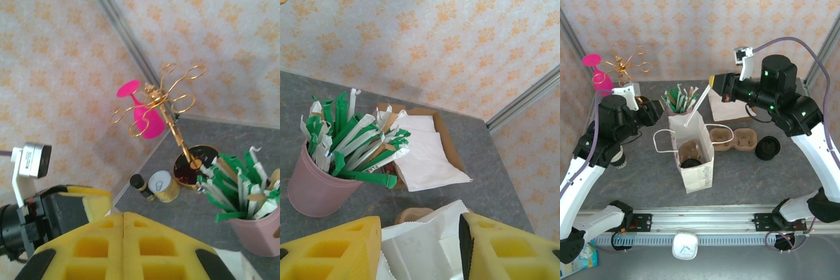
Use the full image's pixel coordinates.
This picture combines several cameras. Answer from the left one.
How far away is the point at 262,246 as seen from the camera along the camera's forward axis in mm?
456

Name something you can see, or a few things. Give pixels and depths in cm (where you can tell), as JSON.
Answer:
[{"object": "small bottle", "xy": [140, 184], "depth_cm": 67.6}, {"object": "can", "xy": [163, 185], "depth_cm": 67.0}, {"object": "gold wire stand", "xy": [160, 96]}]

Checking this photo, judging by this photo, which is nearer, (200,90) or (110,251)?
(110,251)

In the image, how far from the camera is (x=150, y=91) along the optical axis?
1.760 feet

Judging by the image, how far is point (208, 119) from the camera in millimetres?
854

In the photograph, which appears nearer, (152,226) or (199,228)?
(152,226)

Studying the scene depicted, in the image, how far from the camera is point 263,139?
0.68 metres

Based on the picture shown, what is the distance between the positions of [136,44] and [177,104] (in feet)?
0.96

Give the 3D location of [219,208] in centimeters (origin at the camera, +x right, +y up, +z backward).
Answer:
(20.5, -17.9, -60.3)

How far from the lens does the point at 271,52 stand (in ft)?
1.80

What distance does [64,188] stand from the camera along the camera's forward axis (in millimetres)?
306

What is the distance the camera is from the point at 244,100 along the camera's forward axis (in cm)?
71.1

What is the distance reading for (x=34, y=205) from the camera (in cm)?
25.4

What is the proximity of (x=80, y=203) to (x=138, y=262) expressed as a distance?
8.20 inches

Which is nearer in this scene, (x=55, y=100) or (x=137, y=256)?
(x=137, y=256)

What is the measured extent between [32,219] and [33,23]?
57.3 cm

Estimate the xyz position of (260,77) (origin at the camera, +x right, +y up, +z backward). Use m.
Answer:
(0.316, 0.165, -0.616)

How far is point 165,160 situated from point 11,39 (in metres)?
0.60
